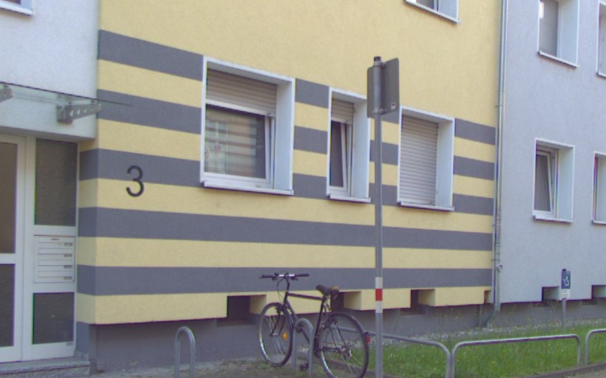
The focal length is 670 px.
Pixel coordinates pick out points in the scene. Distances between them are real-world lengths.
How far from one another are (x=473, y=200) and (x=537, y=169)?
10.3 ft

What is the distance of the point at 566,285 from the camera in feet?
36.9

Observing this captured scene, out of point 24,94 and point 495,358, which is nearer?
point 24,94

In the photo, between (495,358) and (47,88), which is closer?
(47,88)

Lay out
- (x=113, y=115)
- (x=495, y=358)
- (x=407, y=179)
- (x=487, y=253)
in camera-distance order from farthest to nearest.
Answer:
(x=487, y=253)
(x=407, y=179)
(x=495, y=358)
(x=113, y=115)

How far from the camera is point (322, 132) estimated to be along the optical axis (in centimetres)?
853

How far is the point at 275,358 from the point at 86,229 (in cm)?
235

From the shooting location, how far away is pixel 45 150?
6677mm

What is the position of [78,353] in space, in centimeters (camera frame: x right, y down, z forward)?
(-229, 161, 672)

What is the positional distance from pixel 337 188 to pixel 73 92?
421 centimetres

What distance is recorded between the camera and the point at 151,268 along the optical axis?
6.86 metres

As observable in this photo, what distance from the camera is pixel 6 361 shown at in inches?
246

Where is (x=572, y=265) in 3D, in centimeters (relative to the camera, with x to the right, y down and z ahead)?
(498, 137, 1229)

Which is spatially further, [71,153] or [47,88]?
[71,153]

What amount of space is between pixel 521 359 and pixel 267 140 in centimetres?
392

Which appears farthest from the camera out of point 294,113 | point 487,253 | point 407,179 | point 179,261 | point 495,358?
point 487,253

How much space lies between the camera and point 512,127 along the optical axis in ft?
37.1

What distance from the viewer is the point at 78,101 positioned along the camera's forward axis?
255 inches

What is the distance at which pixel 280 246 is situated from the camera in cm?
803

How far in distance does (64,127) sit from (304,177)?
9.70 ft

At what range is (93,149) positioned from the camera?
6646 millimetres

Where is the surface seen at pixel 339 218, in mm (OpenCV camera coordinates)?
(476, 372, 8684)

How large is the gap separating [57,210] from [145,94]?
1.44 m
